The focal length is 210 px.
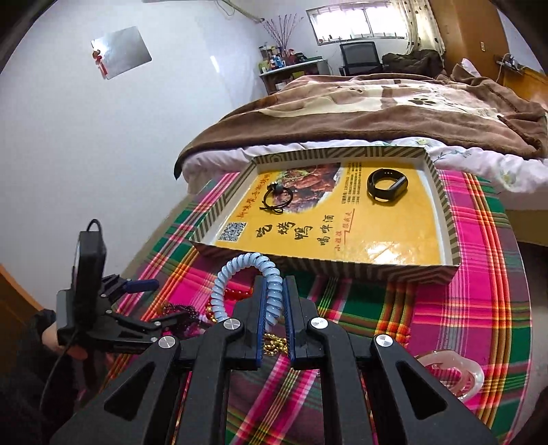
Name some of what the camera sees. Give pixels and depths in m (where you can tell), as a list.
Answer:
- pale blue spiral hair tie (240, 270)
- black fitness band (387, 187)
- striped shallow box (442, 192): 0.193 m

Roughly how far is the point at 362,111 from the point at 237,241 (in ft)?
2.31

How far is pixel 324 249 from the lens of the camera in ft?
0.77

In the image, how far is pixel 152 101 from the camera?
1.10 metres

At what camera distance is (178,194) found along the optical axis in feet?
4.80

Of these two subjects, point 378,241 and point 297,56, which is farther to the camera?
point 297,56

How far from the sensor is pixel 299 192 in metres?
0.32

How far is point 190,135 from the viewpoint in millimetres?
1463

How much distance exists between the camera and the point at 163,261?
12.86 inches

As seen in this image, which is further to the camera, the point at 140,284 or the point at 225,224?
the point at 225,224

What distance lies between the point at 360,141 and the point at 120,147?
4.389 feet

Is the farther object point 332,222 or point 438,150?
point 438,150

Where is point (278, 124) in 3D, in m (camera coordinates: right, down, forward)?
(0.025, -0.404, 0.737)

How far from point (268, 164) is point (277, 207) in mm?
142

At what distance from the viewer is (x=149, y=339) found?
158 mm

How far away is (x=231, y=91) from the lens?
1715 mm

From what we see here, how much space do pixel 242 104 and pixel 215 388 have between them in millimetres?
2280

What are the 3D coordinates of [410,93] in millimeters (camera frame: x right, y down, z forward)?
(733, -727, 762)
